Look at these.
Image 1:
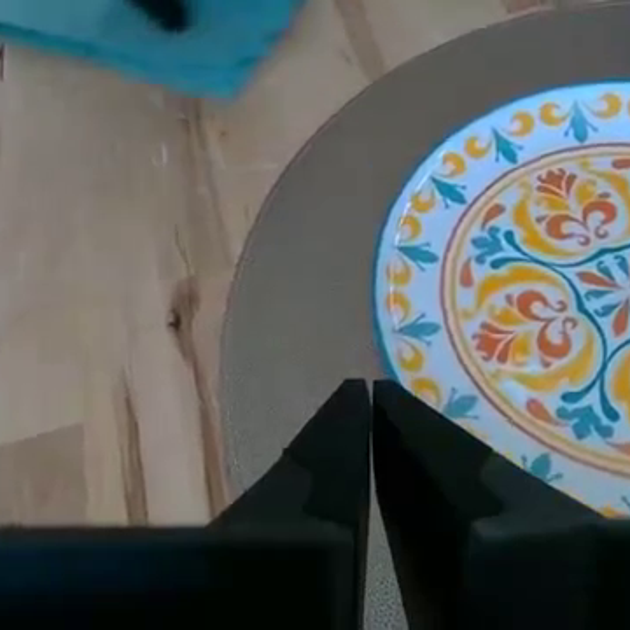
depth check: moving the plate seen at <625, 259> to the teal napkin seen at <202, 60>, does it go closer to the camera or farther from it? Farther
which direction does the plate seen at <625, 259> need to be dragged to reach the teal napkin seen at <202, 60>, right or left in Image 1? Left
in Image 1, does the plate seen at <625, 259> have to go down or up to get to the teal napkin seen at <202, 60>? Up
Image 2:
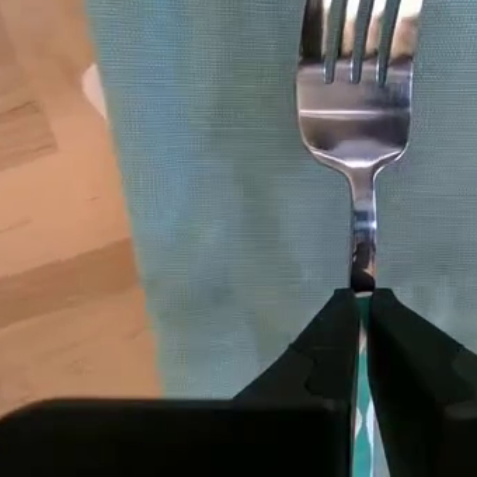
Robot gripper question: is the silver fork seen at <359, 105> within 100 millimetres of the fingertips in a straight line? Yes
